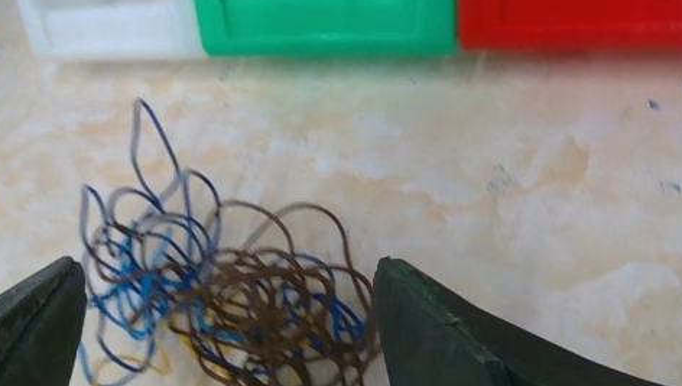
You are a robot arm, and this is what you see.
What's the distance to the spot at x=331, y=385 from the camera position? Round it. 24 centimeters
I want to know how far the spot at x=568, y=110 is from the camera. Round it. 26 centimeters
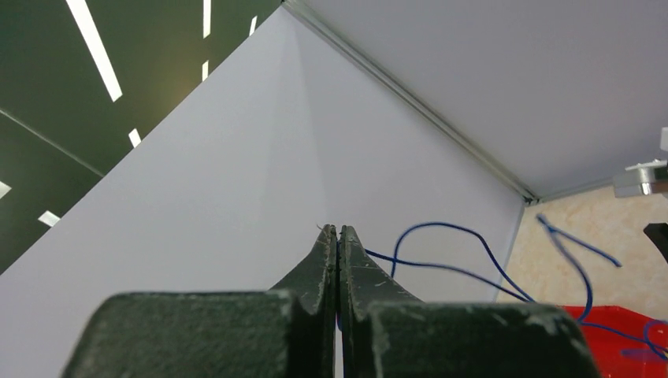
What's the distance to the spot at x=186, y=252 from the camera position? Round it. 69 centimeters
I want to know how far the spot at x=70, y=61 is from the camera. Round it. 191 centimeters
